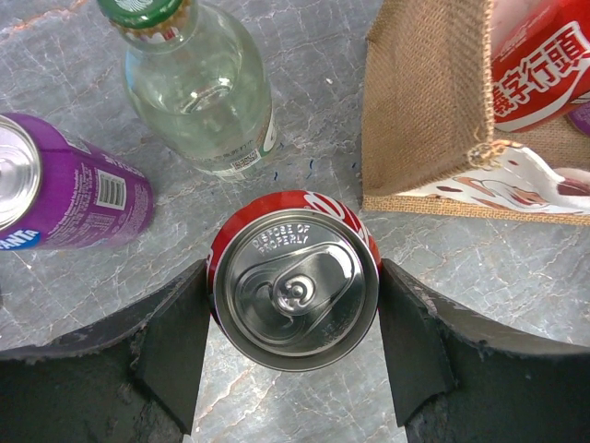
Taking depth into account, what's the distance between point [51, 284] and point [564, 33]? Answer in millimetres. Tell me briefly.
I get 354 mm.
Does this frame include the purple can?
Yes.
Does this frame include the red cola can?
Yes.
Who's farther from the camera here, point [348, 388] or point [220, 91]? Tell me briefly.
Point [348, 388] lies farther out.
